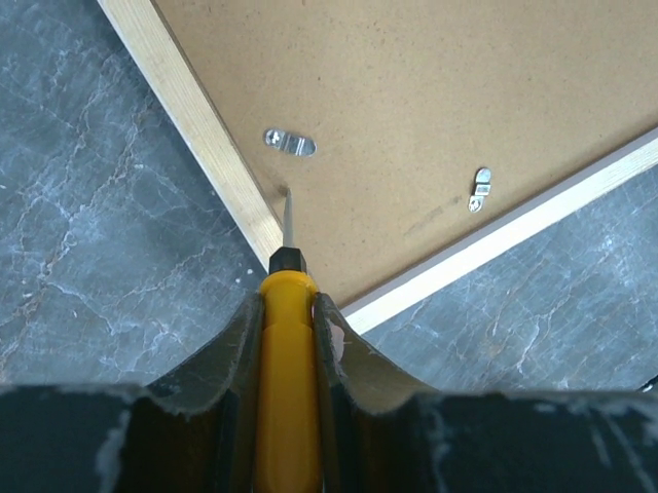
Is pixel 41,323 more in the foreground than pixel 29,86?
No
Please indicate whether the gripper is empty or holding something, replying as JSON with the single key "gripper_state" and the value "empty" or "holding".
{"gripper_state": "holding"}
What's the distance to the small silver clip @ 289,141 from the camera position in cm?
Approximately 19.0 cm.
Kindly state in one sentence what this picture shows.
The picture shows a gripper holding a yellow-handled screwdriver over the corner of a wooden-framed brown board fitted with two small metal clips.
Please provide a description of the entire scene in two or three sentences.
A dark gripper holds a screwdriver with a yellow handle, its tip pointing towards a brown board set within a pale wooden frame. Two small silver metal clips are on the board, one near each visible side of the frame. The frame rests on a blue-grey surface with a marble-like pattern of pale veins.
